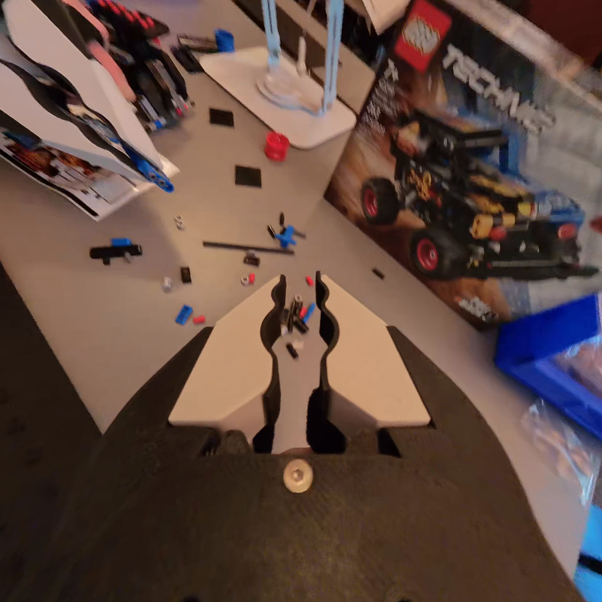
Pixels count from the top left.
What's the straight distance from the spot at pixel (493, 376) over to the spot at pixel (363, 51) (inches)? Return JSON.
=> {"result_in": 101.1}
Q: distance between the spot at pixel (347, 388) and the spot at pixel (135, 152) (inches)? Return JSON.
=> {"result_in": 8.4}
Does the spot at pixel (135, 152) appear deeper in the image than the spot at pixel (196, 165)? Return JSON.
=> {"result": false}
